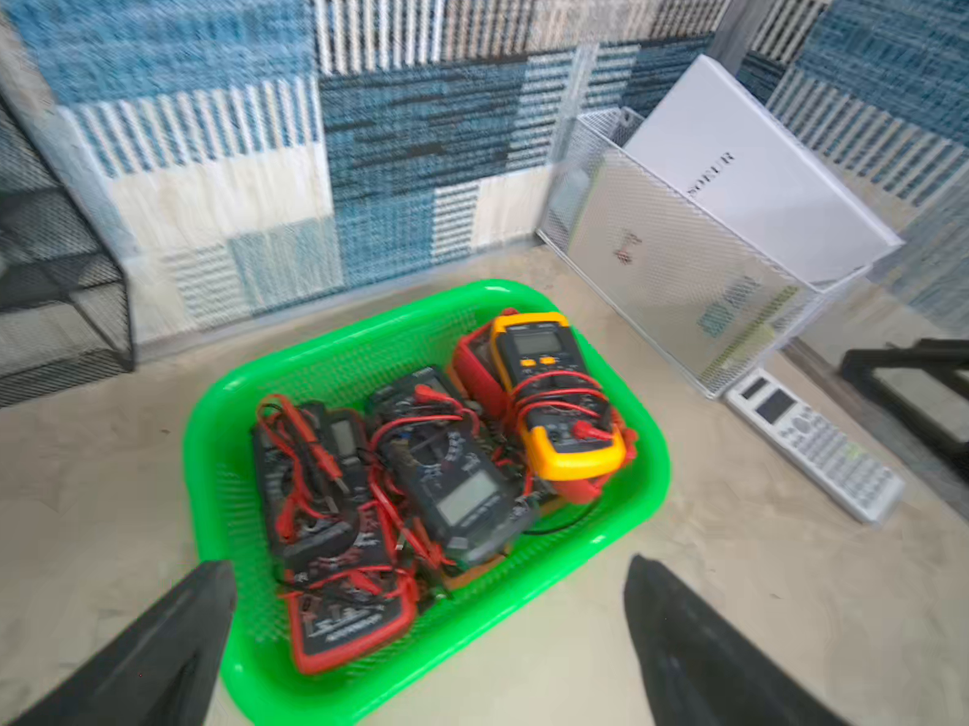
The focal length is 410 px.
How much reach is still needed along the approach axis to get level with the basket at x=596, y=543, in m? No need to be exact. Around 0.15 metres
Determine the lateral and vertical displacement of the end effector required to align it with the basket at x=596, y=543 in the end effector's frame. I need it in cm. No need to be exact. Right: 12 centimetres, then down: 17 centimetres
